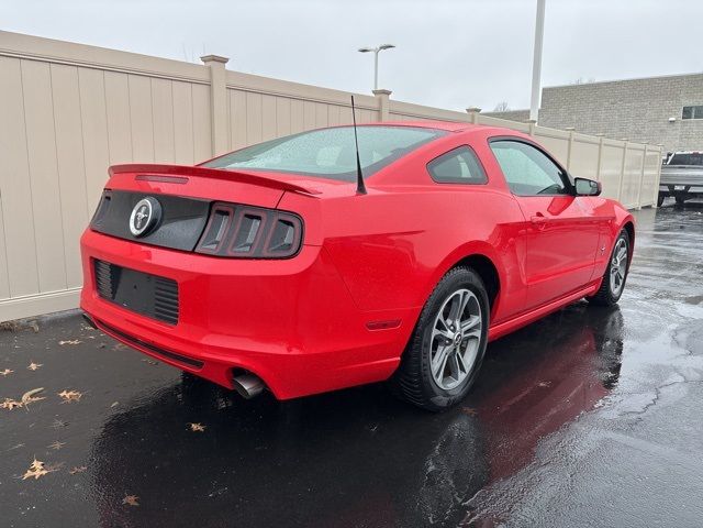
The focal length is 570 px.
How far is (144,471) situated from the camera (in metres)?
2.58

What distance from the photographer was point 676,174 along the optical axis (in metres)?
21.5

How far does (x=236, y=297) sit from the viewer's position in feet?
7.76

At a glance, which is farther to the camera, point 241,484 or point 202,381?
point 202,381

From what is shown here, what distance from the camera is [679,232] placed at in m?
12.8

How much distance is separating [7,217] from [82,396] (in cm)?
208

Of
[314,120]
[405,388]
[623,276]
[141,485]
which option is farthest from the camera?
[314,120]

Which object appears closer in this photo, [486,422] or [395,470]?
[395,470]

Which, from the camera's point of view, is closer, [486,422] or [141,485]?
[141,485]

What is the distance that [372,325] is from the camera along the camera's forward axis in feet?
8.68

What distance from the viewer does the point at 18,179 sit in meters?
4.66

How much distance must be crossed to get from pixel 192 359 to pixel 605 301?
14.3 ft

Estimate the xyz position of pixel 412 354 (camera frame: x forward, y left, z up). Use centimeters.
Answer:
(293, -31, -46)

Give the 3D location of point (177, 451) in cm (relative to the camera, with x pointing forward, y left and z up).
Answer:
(275, 83, -90)

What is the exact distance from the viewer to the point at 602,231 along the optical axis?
4.83 m

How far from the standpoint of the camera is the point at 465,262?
10.5 ft

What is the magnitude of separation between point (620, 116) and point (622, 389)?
36852 mm

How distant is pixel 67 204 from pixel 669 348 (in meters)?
5.07

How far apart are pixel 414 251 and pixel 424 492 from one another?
1.08 m

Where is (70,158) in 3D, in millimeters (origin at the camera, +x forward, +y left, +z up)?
(4938, 2412, 901)

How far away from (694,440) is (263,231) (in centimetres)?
245

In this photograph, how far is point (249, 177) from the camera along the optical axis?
8.14 feet

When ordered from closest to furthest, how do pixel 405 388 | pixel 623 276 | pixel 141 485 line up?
pixel 141 485, pixel 405 388, pixel 623 276
